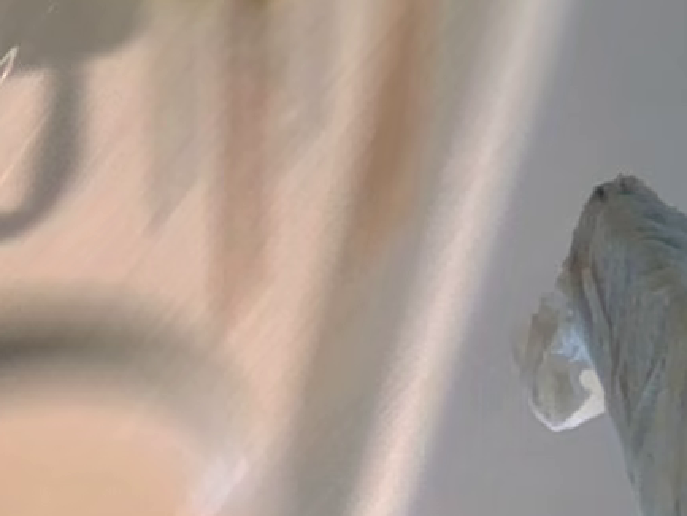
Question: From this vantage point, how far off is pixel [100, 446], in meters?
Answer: 0.308 meters

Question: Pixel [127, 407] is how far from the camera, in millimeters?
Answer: 311 millimeters

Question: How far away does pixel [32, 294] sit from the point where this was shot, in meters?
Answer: 0.277 meters

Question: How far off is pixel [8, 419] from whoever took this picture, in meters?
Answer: 0.282 meters

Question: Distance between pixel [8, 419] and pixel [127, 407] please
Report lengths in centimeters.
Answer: 4.1 centimeters

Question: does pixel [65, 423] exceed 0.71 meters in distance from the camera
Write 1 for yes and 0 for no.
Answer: 0

